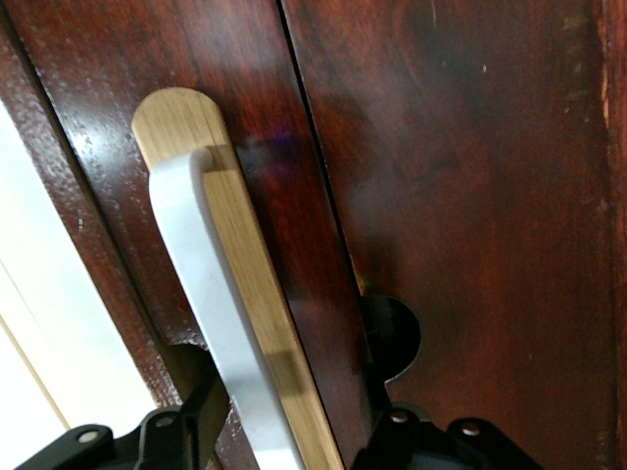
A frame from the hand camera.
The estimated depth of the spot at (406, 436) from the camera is 10.2 centimetres.
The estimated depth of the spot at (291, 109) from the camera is 12.6 centimetres.
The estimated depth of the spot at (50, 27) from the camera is 11.6 centimetres.
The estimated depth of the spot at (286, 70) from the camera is 12.2 centimetres.
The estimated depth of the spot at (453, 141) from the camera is 13.1 centimetres.
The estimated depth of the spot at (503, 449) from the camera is 9.4 centimetres.
